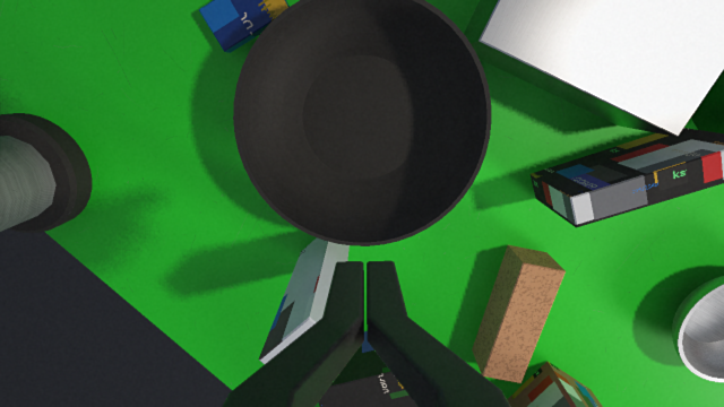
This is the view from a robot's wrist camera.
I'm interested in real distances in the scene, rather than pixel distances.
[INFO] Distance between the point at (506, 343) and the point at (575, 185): 13.4 cm
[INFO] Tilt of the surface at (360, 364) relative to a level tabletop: 90°
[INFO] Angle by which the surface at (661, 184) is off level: 0°
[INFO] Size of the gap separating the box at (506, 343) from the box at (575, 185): 4.2 cm
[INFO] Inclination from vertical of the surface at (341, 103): 90°
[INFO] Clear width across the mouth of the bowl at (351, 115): 14.9 cm
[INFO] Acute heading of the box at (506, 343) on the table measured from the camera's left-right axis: 79°
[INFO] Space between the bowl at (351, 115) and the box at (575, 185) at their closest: 5.7 cm
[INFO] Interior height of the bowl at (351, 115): 5.1 cm
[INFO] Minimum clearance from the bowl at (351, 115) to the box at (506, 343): 7.8 cm
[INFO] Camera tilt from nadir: 18°
